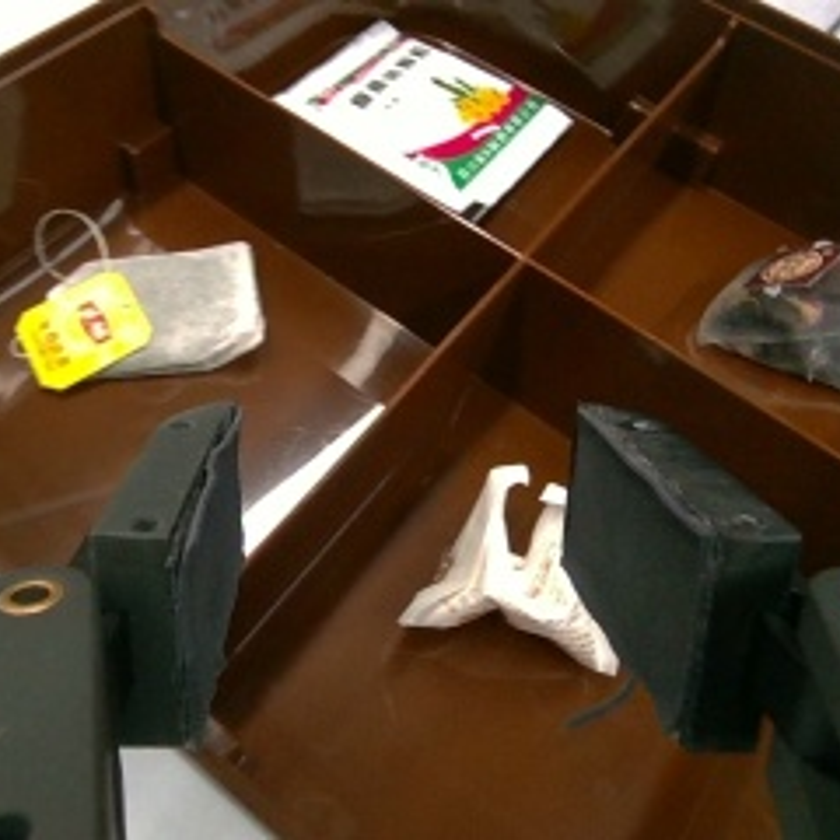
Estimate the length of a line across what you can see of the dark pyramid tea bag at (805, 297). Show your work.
Actual size ≈ 3.7 cm
Opposite edges: (798, 374), (810, 245)
Size in pixels = √((810 − 798)² + (374 − 245)²) = 130 px
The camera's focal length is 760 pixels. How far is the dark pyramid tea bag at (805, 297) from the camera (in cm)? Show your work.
Depth = focal length × actual size ÷ size in pixels = 760 × 3.7 ÷ 130 = 21.6 cm
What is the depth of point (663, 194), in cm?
25.8
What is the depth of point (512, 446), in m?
0.207
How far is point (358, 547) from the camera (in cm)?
18.7
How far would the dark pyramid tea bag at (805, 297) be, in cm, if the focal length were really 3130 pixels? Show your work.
Depth = focal length × actual size ÷ size in pixels = 3130 × 3.7 ÷ 130 = 89.1 cm
